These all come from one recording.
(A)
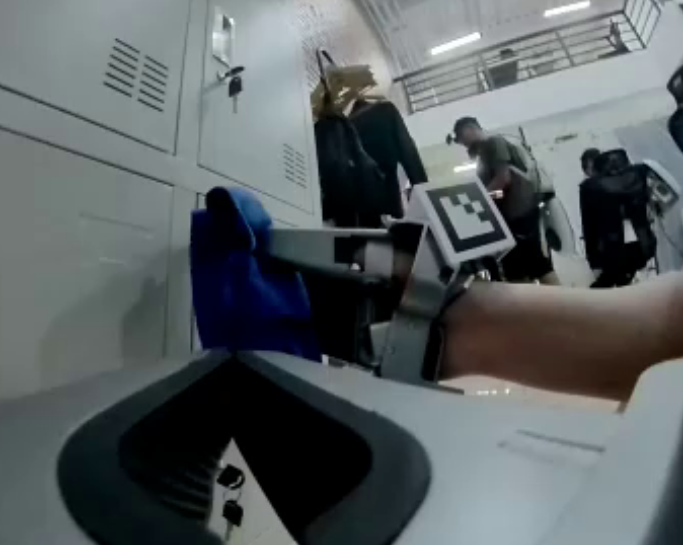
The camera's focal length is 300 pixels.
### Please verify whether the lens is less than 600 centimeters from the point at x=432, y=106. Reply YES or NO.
YES

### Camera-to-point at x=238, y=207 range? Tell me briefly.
20.7 centimeters, roughly.

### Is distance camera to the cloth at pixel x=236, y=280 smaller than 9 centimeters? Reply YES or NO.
NO

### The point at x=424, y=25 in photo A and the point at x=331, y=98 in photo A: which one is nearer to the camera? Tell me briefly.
Should be the point at x=331, y=98 in photo A.

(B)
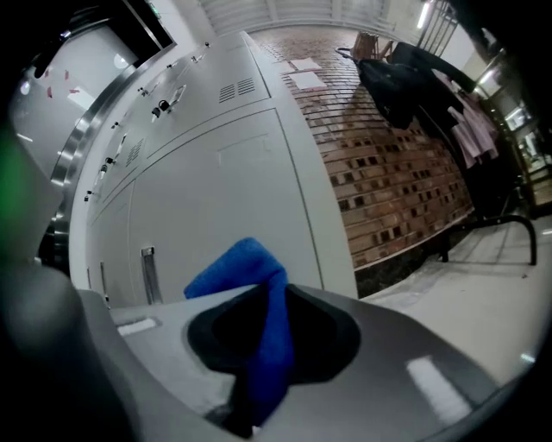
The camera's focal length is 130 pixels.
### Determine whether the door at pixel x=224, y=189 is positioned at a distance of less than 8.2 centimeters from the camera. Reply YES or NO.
NO

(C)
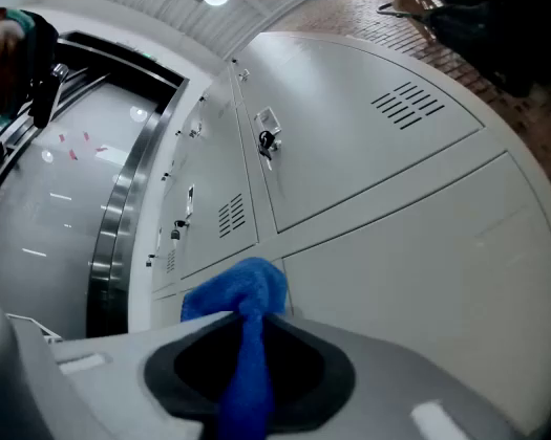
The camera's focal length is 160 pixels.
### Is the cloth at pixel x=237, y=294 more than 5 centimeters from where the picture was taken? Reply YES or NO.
YES

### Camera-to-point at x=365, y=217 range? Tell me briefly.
About 14.1 centimeters.

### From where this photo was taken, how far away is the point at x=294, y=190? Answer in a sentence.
It's 20.1 centimeters away.

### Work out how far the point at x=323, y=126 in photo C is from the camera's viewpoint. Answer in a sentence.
The camera is 20.3 centimeters from the point at x=323, y=126 in photo C.

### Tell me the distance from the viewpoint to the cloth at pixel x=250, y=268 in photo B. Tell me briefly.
Around 11.3 centimeters.

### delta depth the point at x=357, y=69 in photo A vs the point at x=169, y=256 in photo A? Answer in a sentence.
It's 122.0 centimeters deeper.

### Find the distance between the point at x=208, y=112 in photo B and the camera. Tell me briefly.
17.0 centimeters, roughly.

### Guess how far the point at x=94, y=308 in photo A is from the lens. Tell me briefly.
Roughly 17.0 centimeters from the viewpoint.

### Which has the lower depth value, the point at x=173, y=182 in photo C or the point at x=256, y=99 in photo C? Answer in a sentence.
The point at x=256, y=99 in photo C is closer to the camera.

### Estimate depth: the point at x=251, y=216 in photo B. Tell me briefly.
Somewhere near 12.6 centimeters.

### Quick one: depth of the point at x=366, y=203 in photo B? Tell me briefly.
52.9 centimeters, roughly.

